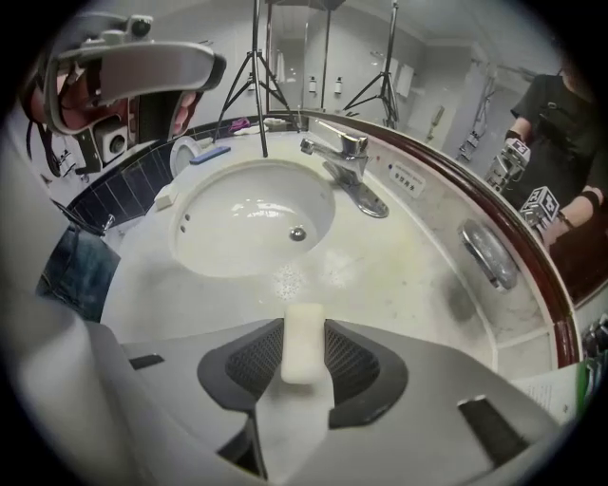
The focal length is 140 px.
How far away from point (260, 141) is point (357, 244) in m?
0.682

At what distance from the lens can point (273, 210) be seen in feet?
1.453

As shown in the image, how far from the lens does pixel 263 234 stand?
0.399m

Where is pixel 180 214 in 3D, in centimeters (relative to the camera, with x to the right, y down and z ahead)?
(-28.5, -7.1, 25.9)

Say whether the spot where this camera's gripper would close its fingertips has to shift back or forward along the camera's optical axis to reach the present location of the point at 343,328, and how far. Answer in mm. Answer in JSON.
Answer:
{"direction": "back", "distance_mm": 20}

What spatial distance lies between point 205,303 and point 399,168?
1.393 ft

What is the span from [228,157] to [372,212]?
522mm

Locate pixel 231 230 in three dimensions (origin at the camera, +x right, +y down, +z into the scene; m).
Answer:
(-0.203, -0.042, 0.363)

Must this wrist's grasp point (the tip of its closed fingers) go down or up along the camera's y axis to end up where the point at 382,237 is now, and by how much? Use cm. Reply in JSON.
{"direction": "up", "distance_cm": 6.6}

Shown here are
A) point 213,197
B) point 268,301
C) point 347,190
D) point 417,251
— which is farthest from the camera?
point 213,197

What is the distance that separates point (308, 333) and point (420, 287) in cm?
17.0

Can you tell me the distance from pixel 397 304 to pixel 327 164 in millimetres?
393

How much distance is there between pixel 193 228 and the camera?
0.296 meters

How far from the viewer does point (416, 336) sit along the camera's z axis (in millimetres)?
124

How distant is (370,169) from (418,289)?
34.5 centimetres

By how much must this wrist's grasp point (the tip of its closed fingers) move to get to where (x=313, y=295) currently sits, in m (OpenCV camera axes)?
(0.015, 0.003, 0.049)

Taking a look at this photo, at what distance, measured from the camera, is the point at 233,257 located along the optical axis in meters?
0.321

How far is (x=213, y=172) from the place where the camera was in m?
0.359

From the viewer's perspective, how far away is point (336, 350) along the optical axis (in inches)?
3.18

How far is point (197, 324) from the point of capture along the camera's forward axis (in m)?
0.122

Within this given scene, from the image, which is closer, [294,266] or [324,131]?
[294,266]

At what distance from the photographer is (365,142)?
0.801 ft

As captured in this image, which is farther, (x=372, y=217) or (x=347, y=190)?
(x=347, y=190)

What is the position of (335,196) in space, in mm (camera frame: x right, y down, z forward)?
(62, -100, 283)

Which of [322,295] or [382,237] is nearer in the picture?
[322,295]

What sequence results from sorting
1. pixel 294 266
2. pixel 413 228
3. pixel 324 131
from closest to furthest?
pixel 294 266, pixel 413 228, pixel 324 131

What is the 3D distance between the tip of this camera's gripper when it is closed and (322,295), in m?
0.056
